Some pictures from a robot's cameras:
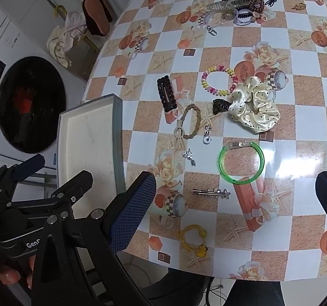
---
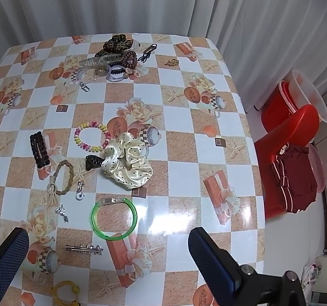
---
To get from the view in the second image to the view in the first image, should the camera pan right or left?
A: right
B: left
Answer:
B
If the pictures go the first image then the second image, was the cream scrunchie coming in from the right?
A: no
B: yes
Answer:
B
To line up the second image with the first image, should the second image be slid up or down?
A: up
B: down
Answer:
A
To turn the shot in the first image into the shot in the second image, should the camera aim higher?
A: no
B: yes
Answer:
B
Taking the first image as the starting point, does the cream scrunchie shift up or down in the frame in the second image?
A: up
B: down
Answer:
B
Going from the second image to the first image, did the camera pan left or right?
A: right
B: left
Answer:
B
